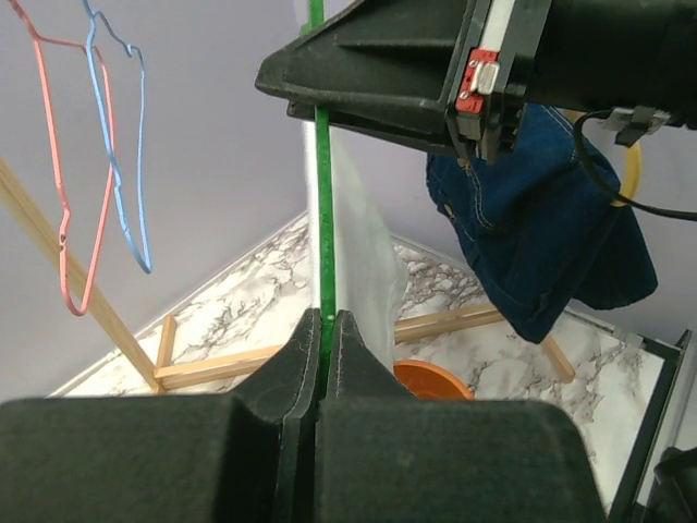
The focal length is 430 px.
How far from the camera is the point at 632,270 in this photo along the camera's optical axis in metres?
0.402

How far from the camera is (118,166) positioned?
63.0 centimetres

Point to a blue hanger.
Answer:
[146,265]

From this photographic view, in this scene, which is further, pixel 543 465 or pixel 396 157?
pixel 396 157

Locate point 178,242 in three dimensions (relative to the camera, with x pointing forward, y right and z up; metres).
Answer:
(0.761, -0.310, 0.044)

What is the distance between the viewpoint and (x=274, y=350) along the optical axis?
2.198 ft

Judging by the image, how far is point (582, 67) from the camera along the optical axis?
13.8 cm

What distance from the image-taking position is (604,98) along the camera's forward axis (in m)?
0.144

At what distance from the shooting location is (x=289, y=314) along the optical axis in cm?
75.2

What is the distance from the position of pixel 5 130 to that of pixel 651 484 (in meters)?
0.885

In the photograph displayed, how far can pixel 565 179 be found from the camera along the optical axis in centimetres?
35.2

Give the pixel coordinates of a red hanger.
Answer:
(76, 312)

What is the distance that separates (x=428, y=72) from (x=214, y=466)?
0.488ft

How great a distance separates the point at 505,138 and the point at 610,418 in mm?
552

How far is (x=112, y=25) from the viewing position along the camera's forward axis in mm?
556

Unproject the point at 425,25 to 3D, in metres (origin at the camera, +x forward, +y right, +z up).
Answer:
(0.150, 0.026, 0.086)

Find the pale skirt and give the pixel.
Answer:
[365, 257]

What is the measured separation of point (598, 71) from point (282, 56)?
0.115m

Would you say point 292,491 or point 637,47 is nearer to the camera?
point 292,491

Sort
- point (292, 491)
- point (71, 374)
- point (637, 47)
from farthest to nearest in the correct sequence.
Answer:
point (71, 374), point (637, 47), point (292, 491)
